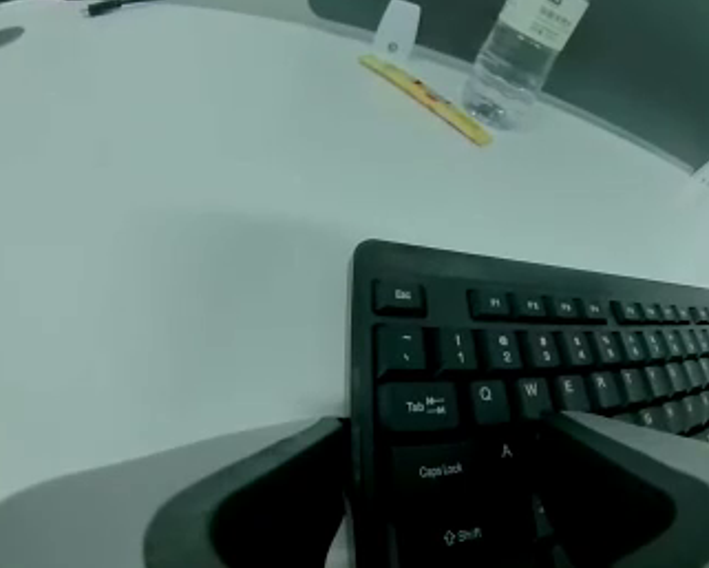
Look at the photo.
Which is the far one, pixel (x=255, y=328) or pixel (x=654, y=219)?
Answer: pixel (x=654, y=219)
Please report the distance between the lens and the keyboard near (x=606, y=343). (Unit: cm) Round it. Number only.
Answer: 12
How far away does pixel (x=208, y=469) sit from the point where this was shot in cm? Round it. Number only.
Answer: 8
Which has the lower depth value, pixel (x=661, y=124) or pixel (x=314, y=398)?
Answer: pixel (x=314, y=398)
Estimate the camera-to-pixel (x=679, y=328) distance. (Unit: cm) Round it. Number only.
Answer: 12
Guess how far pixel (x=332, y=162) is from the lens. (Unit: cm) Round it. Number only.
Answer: 19
